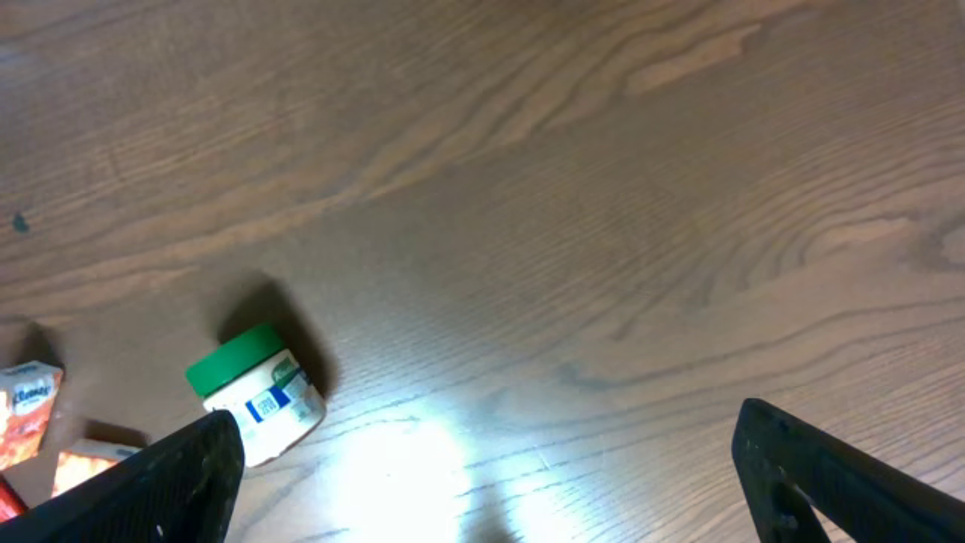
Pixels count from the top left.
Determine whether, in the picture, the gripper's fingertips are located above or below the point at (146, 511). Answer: Above
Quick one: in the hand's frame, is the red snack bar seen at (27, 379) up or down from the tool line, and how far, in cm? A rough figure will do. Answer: Down: 15 cm
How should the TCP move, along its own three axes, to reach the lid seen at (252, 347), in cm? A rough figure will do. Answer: Left: 16 cm, down: 12 cm and forward: 21 cm
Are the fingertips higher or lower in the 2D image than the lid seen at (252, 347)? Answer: Lower
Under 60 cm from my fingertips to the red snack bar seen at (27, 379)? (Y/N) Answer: Y
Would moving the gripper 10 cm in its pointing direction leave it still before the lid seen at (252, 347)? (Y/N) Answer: Y
